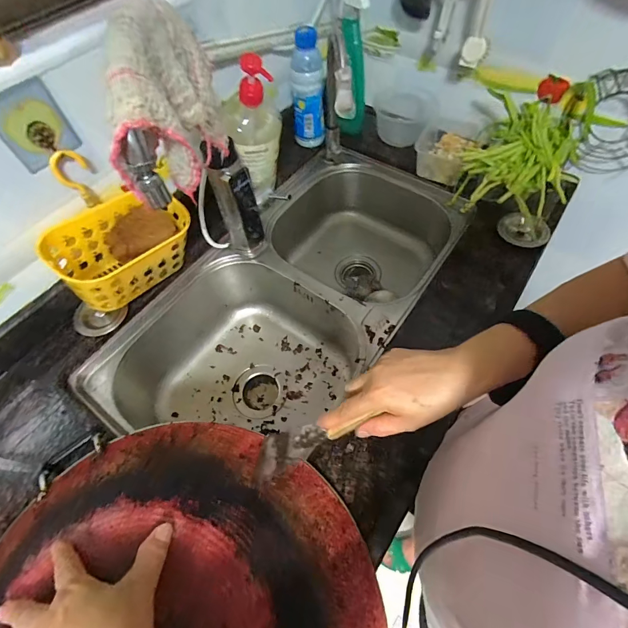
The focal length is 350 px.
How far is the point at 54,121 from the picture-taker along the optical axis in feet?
1.462

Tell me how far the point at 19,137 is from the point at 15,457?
0.426 metres

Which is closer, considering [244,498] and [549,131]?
[244,498]

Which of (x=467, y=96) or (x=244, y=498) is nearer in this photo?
(x=244, y=498)

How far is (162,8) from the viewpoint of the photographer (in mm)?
314

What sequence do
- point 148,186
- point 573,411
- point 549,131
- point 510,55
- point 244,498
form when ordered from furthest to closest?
point 510,55, point 549,131, point 244,498, point 148,186, point 573,411

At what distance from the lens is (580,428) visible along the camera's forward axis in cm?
18.3

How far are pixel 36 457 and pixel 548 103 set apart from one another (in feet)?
3.605

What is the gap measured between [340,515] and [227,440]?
0.160m

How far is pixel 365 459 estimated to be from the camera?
0.451m

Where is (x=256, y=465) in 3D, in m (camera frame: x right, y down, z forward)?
(-0.067, 0.176, 0.401)

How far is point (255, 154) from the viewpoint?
58.2 cm

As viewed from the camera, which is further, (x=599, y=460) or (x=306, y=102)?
(x=306, y=102)

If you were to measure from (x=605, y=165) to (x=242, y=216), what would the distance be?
75.2cm

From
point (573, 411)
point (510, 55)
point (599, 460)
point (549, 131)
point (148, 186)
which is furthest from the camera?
point (510, 55)

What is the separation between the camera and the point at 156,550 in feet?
0.961

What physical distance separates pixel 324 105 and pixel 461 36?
34.8 cm

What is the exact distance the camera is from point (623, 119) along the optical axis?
65.2 cm

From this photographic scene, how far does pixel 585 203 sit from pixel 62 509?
43.19 inches

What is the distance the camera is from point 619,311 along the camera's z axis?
321 millimetres

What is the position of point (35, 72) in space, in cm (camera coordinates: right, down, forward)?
(-32.9, -28.5, 40.8)

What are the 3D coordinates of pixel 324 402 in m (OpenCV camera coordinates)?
(0.020, 0.180, 0.703)

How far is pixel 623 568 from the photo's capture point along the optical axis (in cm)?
14.0
